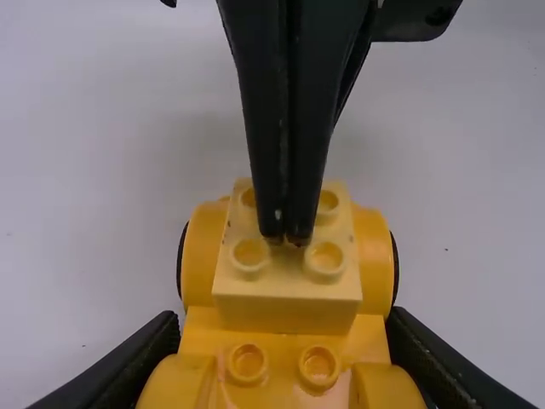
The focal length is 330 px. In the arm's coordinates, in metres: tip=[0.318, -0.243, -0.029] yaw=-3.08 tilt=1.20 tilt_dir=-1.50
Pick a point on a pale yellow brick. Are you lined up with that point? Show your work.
Pale yellow brick: pixel (284, 300)
Where the gripper would land if lowered straight down: (281, 328)
Gap right in the picture ≈ 0.002 m
Gap up in the picture ≈ -0.004 m
Picture right, in the arm's axes = (cos(yaw), sin(yaw)) = (cos(-3.08), sin(-3.08)) = (-0.998, -0.062)
Picture up, in the arm's axes = (-sin(yaw), cos(yaw)) = (0.062, -0.998)
Move = gap right × picture right + gap up × picture up = 0.002 × (-0.998, -0.062) + (-0.004) × (0.062, -0.998) = (-0.002, 0.004) m
New position = tip + move = (0.318, -0.243) + (-0.002, 0.004) = (0.316, -0.239) m
Length of the move = √((-0.002)² + 0.004²) = 0.004 m
Lined up (within 0.02 m)? 0.004 < 0.02, so yes
